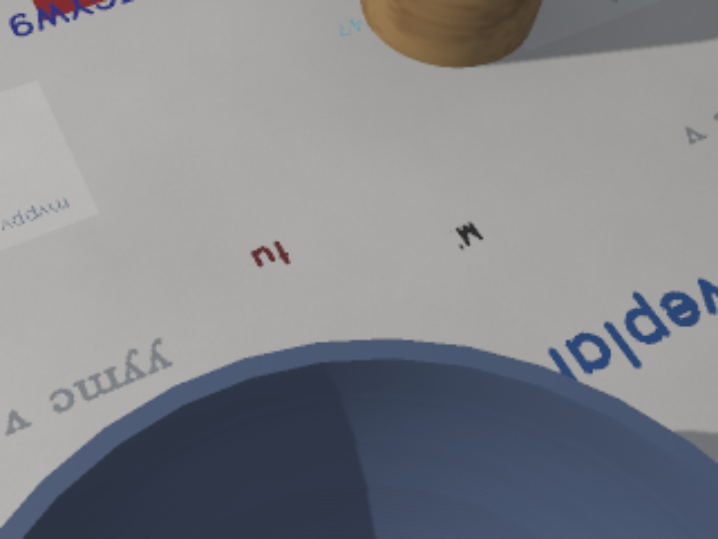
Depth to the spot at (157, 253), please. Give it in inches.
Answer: Its depth is about 7.2in.
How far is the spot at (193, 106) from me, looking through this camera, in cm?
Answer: Roughly 20.2cm.
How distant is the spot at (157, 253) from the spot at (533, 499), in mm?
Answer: Roughly 86mm in a straight line.
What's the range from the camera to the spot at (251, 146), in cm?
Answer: That's 19.9cm.
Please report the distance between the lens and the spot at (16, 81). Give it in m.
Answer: Approximately 0.200m.
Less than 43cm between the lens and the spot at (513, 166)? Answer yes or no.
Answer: yes
